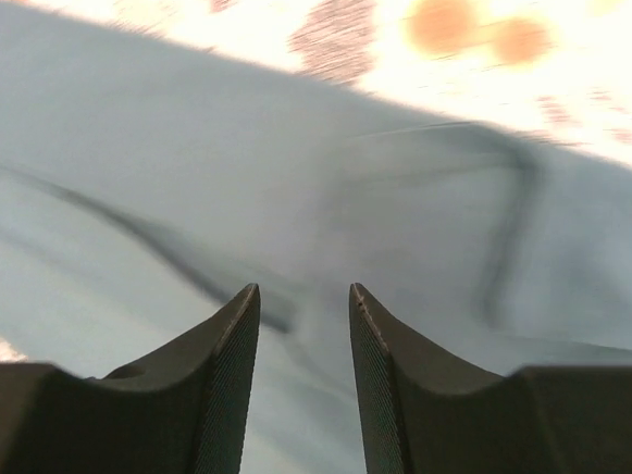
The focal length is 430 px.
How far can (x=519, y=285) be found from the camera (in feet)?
0.710

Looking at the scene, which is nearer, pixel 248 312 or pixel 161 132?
pixel 248 312

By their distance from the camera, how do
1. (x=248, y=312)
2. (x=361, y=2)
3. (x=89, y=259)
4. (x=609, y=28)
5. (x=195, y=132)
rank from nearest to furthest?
(x=248, y=312), (x=609, y=28), (x=361, y=2), (x=195, y=132), (x=89, y=259)

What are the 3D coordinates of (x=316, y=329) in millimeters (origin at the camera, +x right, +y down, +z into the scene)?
(0, 54, 247)

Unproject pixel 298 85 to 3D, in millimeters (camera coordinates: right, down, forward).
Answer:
(-10, -90, 254)

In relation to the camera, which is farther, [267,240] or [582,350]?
[267,240]

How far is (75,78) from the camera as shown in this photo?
1.003 ft

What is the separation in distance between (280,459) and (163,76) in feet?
0.834

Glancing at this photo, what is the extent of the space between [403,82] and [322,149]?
0.057 m

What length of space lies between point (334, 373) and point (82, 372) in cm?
18.7

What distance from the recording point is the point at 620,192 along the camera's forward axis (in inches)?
8.04

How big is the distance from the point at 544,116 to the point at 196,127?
0.200m

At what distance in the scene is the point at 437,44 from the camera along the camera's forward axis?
231mm

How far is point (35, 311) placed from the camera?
314 millimetres

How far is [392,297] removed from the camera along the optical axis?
0.771ft

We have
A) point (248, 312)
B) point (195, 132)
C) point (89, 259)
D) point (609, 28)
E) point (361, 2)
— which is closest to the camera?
point (248, 312)

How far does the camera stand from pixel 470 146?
0.225 metres

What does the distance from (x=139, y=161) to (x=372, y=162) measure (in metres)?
0.156

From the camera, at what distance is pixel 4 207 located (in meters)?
0.325

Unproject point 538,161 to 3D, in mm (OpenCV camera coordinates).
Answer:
(111, -38, 215)

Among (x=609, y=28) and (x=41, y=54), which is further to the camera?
(x=41, y=54)

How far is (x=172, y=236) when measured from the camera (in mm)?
273

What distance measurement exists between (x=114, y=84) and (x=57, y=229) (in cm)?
11.4
